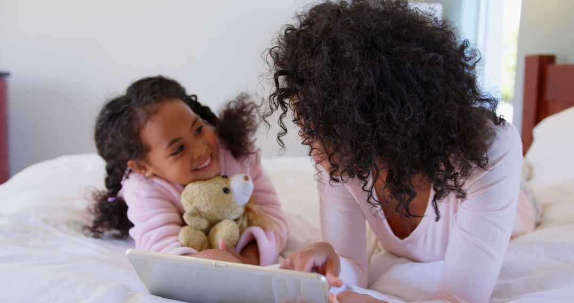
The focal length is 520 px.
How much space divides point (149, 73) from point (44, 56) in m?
0.57

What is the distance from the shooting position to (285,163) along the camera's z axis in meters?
1.88

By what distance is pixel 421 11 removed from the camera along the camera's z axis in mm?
780

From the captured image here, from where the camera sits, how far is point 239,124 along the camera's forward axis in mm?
1292

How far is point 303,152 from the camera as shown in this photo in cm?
93

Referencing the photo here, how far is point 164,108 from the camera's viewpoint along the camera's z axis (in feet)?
3.75

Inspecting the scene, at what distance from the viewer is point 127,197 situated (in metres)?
1.17

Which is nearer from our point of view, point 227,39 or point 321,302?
point 321,302

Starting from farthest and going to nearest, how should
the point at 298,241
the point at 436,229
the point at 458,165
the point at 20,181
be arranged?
1. the point at 20,181
2. the point at 298,241
3. the point at 436,229
4. the point at 458,165

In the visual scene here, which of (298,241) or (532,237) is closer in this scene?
(532,237)

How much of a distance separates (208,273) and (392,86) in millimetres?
341

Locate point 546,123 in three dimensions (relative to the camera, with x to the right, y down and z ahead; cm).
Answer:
(84, -9, 168)

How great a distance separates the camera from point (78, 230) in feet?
4.02

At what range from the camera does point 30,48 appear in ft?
9.13

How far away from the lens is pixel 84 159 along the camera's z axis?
1.86 m

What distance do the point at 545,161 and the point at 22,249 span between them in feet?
4.59

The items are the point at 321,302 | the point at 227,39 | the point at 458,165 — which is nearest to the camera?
the point at 321,302

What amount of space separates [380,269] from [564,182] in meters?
0.64

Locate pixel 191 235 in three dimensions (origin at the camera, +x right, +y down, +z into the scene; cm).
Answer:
(-19, 17, 105)

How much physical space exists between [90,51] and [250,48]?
875 mm

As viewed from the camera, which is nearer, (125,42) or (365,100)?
(365,100)

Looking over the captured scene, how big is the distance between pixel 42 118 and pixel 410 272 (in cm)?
247

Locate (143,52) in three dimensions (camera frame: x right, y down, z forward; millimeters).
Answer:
(-768, -529, 2775)
